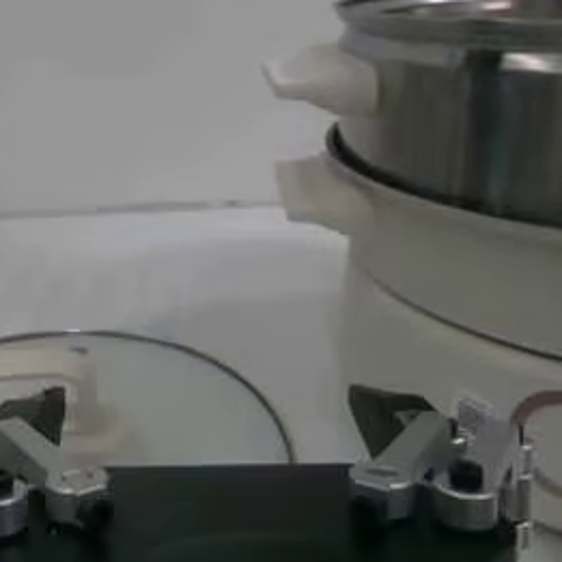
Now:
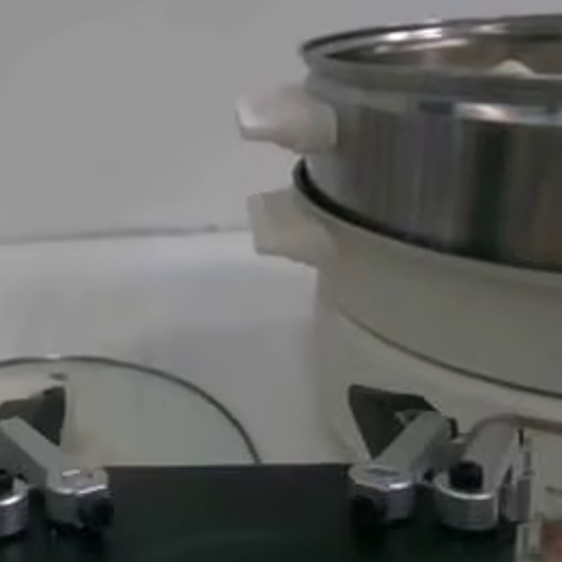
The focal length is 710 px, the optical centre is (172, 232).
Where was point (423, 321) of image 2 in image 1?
[468, 292]
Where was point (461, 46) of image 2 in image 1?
[504, 8]
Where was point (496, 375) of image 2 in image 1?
[547, 349]
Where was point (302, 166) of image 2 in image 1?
[335, 132]
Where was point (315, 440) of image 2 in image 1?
[345, 417]
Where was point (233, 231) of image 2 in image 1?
[254, 206]
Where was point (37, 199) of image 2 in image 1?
[54, 172]
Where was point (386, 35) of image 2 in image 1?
out of view
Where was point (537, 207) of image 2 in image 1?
out of view
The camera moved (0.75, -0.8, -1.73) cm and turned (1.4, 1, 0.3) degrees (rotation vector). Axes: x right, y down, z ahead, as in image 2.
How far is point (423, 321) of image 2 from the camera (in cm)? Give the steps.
Same point in image 1: (468, 292)
Lens distortion: small
With the camera's turn undone = (468, 292) rotated by (-1.4, -1, -0.3) degrees = (455, 308)
Shift in x = 455 - 423 = 32 px
Pixels from centre = 455 - 172 = 283 px
Depth = (focal length · move right - pixels from centre · move ahead) / shift = (710 · 0.75 - 283 · (-1.73)) / 32 = (532.5 - (-489.59)) / 32 = 1022.09 / 32 = 31.9 cm
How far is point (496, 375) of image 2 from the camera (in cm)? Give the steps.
Same point in image 1: (547, 349)
Lens distortion: small
With the camera's turn undone = (547, 349) rotated by (-1.4, -1, -0.3) degrees = (534, 364)
Shift in x = 534 - 496 = 38 px
Pixels from centre = 534 - 172 = 362 px
Depth = (focal length · move right - pixels from centre · move ahead) / shift = (710 · 0.75 - 362 · (-1.73)) / 38 = (532.5 - (-626.26)) / 38 = 1158.76 / 38 = 30.5 cm
